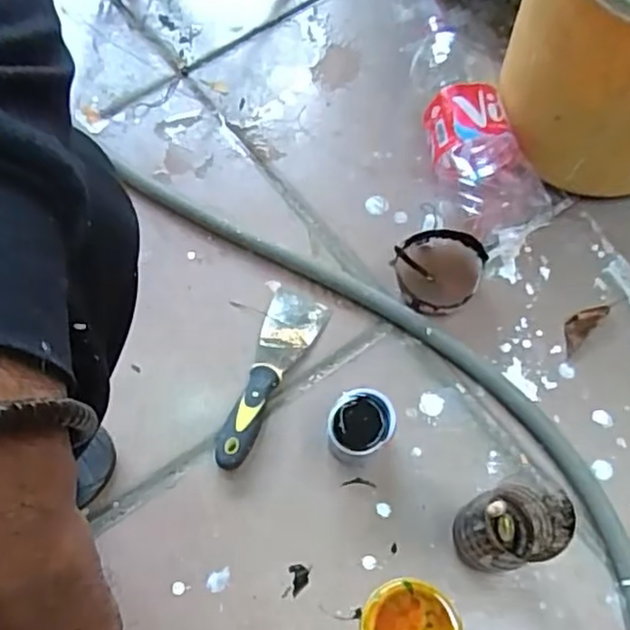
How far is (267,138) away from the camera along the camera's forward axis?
788mm

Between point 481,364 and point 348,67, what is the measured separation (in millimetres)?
393

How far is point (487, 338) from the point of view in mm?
677

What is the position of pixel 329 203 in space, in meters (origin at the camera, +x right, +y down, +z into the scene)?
(0.015, -0.120, 0.749)

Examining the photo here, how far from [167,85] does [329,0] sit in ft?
0.75

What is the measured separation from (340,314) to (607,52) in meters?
0.31

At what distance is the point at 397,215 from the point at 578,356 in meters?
0.23

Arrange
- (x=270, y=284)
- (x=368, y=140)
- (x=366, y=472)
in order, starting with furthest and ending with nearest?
(x=368, y=140) → (x=270, y=284) → (x=366, y=472)

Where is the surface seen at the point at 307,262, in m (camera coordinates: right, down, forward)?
(-0.009, -0.054, 0.710)

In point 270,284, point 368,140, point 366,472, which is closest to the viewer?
point 366,472

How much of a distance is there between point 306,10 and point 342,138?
0.20 meters

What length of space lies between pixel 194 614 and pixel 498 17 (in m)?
0.78

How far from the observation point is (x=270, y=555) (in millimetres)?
578

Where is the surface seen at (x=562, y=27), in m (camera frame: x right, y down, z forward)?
(0.206, -0.239, 0.603)

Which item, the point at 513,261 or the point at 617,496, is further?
the point at 513,261

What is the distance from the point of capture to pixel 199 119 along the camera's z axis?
0.79 meters

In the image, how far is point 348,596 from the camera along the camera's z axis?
1.854ft

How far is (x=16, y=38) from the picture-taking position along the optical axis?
0.699 ft

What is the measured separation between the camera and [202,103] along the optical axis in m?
0.81

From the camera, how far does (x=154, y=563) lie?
56.8 centimetres

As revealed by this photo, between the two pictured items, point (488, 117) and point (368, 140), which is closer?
point (488, 117)

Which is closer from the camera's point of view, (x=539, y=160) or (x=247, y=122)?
(x=539, y=160)

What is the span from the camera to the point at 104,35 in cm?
84.6
